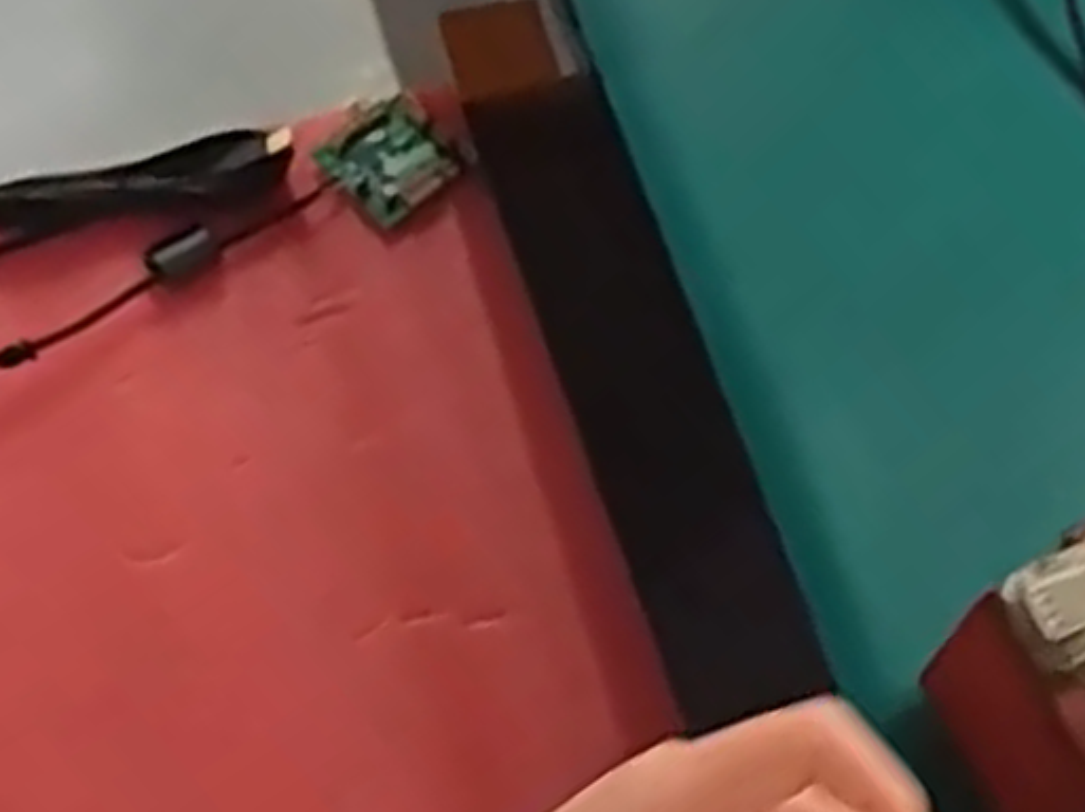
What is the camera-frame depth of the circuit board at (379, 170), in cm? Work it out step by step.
Edges: (351, 110), (426, 203)
Physical size across the line of sight ≈ 5.8 cm
Size in the image = √((426 - 351)² + (203 - 110)²) = 119 px
Focal length ≈ 1550 px
Distance = focal length · physical size / size in the image = 1550 · 5.8 / 119 = 75.5 cm
